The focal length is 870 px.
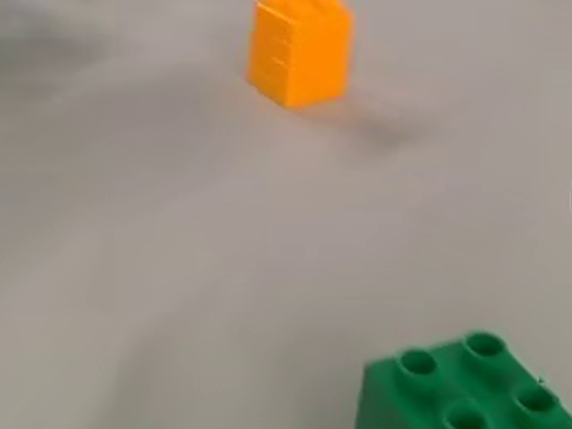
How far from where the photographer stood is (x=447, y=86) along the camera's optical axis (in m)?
0.40

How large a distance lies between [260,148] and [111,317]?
11.5cm

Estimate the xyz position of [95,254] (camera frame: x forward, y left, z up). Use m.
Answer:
(0.268, 0.059, -0.012)

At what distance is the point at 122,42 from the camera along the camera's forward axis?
0.41m

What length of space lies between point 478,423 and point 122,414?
0.09m

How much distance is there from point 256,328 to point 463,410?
8.6 cm

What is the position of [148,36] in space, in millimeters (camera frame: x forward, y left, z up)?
(421, 68, 88)

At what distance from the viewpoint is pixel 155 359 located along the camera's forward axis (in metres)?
0.23

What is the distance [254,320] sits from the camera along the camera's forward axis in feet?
0.82

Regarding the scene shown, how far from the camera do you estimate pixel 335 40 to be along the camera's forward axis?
0.37 metres

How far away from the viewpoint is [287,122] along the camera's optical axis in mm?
358

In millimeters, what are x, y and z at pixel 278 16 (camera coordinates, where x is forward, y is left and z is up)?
(354, 4, 82)

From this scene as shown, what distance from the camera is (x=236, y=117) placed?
35.5cm

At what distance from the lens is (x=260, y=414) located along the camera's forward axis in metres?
0.22

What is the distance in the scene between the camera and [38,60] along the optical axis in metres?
0.39
